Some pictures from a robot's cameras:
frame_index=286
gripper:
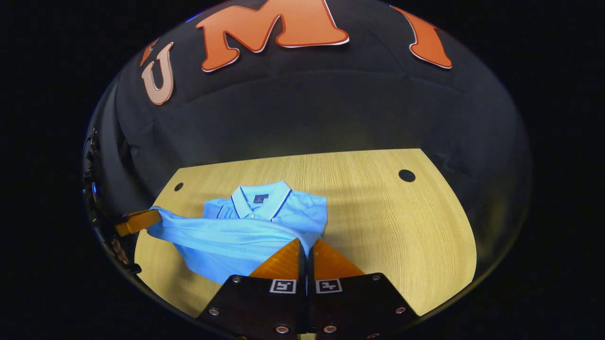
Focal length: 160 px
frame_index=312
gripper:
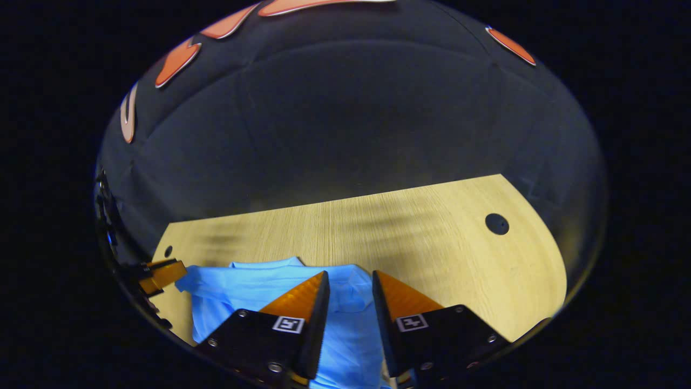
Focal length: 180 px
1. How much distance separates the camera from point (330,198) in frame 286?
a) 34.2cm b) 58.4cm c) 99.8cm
a
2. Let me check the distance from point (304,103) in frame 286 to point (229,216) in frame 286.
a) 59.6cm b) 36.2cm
b
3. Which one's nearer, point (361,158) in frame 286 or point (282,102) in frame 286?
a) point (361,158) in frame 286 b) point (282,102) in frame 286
b
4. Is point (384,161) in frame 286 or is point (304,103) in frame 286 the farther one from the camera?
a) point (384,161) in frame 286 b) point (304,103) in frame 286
a
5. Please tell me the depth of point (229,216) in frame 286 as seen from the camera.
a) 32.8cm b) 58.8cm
a
